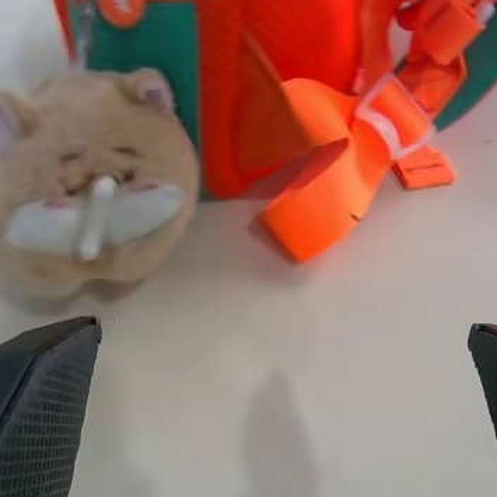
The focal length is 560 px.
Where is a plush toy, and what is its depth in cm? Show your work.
Pixel: (84, 195)
Edge pixels: (58, 76), (103, 279)
Span in pixels = √((103 − 58)² + (279 − 76)²) = 208 px
Real span ≈ 6.7 cm
Distance = focal length × real span / span in pixels = 560 × 6.7 / 208 = 18.0 cm
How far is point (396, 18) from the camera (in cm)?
21.0
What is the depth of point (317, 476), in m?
0.18
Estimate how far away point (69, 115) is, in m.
0.17
